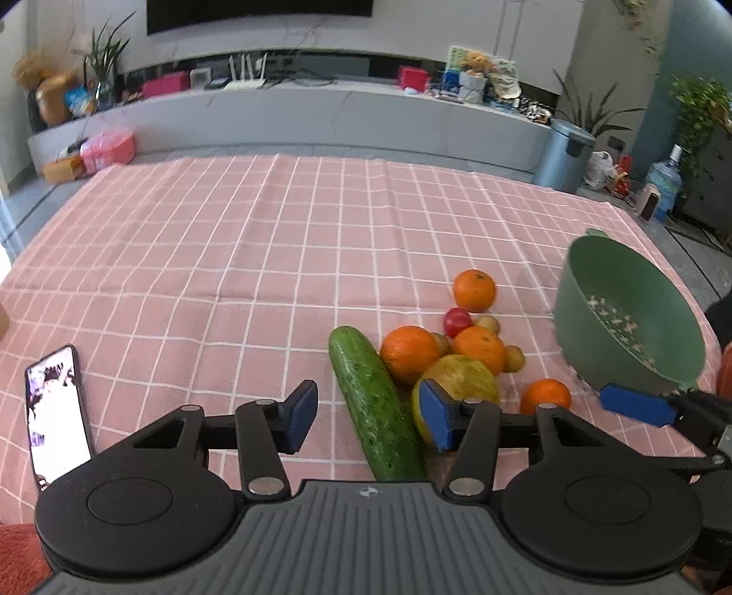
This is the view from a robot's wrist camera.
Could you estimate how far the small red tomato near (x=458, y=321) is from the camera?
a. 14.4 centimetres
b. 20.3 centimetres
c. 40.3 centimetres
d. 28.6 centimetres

d

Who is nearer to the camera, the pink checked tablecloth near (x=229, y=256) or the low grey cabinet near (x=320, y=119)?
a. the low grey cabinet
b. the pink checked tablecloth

b

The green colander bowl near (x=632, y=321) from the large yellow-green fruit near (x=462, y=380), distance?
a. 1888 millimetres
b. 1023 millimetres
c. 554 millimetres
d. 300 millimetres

d

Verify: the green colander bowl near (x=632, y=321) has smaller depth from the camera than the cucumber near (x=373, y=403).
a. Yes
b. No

b

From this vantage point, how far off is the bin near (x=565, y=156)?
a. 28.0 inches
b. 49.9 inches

b

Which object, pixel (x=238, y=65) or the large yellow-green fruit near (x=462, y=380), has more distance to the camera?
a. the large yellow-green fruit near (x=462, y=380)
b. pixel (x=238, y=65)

b

